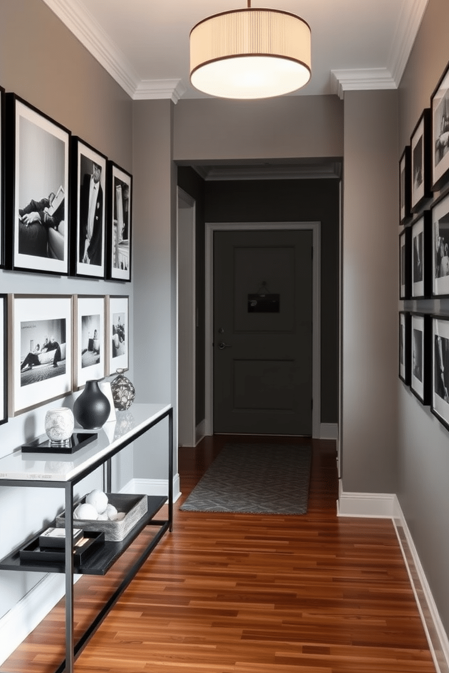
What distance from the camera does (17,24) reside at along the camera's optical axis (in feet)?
9.17

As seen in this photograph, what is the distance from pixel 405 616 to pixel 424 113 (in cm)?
205

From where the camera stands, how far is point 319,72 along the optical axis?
432 cm

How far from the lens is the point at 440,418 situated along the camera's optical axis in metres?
2.56

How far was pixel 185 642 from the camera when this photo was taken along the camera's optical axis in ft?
9.23

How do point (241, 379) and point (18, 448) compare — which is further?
point (241, 379)

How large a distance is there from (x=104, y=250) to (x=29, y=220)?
110cm

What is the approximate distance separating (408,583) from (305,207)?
4.30m

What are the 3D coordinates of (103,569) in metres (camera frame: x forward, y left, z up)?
(2.73, 0.45, -0.87)

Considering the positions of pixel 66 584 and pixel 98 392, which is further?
pixel 98 392

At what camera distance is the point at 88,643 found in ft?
9.18

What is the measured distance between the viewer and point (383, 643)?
2807 millimetres

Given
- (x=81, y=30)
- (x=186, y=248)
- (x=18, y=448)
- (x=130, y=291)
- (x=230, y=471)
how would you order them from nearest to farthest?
(x=18, y=448) < (x=81, y=30) < (x=130, y=291) < (x=230, y=471) < (x=186, y=248)

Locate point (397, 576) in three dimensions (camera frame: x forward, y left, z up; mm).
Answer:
(3507, -817, -1132)

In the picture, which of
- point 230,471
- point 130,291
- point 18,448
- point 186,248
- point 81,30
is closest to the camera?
point 18,448

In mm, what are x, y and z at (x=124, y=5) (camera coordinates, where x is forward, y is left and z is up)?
(3383, 464, 1539)

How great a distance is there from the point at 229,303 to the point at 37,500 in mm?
4268

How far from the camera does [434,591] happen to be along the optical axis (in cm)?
282

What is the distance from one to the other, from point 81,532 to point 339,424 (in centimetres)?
288

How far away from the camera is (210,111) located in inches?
187

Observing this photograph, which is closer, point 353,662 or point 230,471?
point 353,662

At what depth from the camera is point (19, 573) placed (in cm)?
285

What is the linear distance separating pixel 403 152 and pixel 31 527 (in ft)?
9.00
